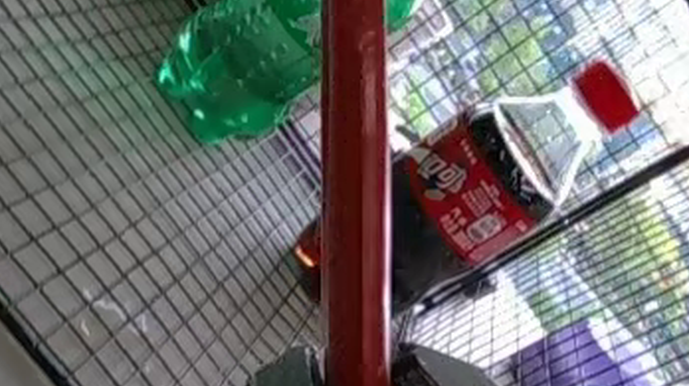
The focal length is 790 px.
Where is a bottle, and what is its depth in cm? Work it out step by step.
Pixel: (495, 171)
Endpoints: (457, 117), (532, 231)
Size in pixels = √((532 - 457)² + (231 - 117)²) = 136 px
True size ≈ 5.7 cm
Depth = focal length × true size / size in pixels = 790 × 5.7 / 136 = 33.1 cm
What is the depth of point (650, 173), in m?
0.42
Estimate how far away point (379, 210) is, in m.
0.08
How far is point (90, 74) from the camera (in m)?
0.29
